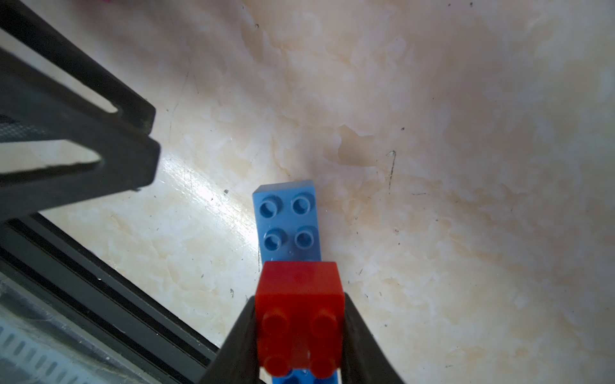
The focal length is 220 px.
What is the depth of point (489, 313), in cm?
20.9
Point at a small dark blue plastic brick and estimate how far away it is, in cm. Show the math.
Position in the image: (285, 202)
Opposite edges: (257, 225), (317, 220)
Apparent size = sqrt((317 - 257)**2 + (225 - 220)**2) = 60 px
True size ~ 3.1 cm
Distance from the camera = focal length * true size / apparent size = 220 * 3.1 / 60 = 11.4 cm
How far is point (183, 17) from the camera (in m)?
0.166
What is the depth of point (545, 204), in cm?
19.5
